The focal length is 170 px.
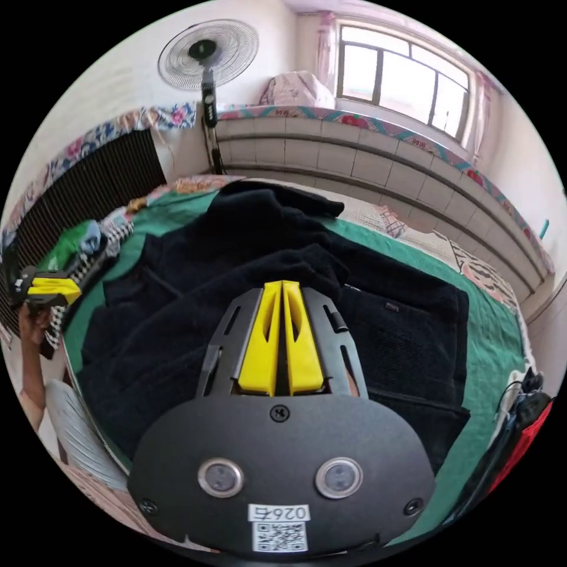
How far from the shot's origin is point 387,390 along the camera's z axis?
0.602 ft

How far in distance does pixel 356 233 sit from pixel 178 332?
44.7 centimetres

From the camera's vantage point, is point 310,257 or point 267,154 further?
point 267,154

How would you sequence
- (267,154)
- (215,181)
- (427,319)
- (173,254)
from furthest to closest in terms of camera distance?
1. (267,154)
2. (215,181)
3. (173,254)
4. (427,319)

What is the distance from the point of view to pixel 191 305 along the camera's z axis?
0.262 metres

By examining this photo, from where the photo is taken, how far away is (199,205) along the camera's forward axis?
51.6cm

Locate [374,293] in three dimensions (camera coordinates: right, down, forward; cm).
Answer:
(17.1, 0.8, 28.1)

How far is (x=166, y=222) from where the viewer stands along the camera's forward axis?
49.0 cm

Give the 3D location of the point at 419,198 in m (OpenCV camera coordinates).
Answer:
(0.924, -0.613, 0.795)

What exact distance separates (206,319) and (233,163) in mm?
1441

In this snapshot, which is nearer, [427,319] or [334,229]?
[427,319]

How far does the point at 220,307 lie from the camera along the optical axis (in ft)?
0.845

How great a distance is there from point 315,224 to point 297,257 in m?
0.100

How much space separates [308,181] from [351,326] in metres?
1.164

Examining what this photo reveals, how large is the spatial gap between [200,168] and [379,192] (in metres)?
1.433

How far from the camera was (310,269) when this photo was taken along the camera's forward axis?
28.2cm

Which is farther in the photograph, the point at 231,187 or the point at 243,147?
the point at 243,147

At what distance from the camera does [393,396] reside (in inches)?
6.97

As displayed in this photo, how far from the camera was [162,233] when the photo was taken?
0.451 meters

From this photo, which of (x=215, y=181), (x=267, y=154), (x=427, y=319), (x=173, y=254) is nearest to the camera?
(x=427, y=319)

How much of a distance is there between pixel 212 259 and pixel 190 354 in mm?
197

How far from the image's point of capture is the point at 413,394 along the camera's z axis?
0.561ft

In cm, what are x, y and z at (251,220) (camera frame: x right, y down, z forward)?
(-6.7, -14.8, 34.0)
